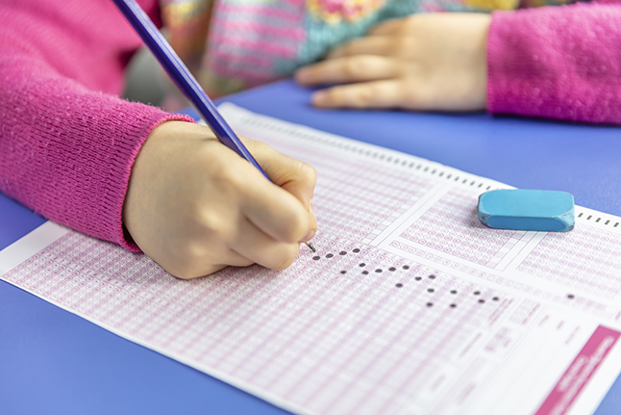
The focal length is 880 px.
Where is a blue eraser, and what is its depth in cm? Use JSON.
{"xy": [527, 210], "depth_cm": 39.1}
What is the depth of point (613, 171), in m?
0.434
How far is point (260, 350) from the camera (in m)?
0.338
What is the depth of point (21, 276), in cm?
38.4
